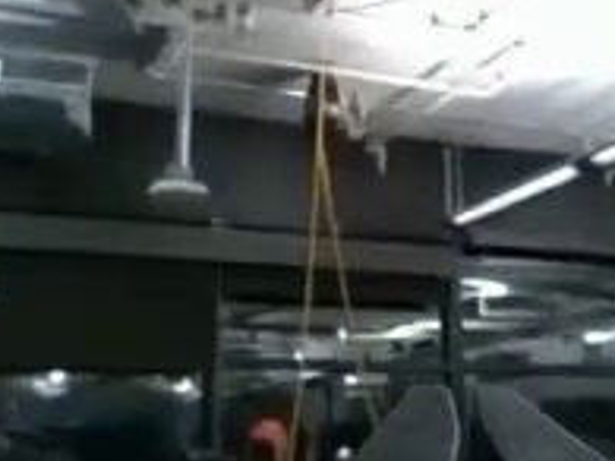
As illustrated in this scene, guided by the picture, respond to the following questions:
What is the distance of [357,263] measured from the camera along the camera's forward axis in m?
4.62

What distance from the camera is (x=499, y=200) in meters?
4.66

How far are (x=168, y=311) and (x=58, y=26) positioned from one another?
1.39m

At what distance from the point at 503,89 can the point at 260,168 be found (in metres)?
1.13

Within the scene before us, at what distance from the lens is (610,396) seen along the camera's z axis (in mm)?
4571

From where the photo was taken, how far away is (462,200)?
187.01 inches

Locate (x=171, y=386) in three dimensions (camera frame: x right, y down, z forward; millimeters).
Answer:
(-553, 649, 4326)

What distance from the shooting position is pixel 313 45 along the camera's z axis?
4.08 meters

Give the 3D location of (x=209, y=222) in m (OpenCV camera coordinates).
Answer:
(-0.415, -0.031, 4.560)

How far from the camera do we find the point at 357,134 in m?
4.79

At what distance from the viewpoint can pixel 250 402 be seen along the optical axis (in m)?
4.36

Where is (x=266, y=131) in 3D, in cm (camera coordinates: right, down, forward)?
(-17.5, -44.5, 473.1)

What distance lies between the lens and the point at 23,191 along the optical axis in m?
4.46

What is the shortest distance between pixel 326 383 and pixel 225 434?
48.2cm

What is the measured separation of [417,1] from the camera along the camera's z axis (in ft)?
12.70

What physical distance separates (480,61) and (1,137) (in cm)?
195.6
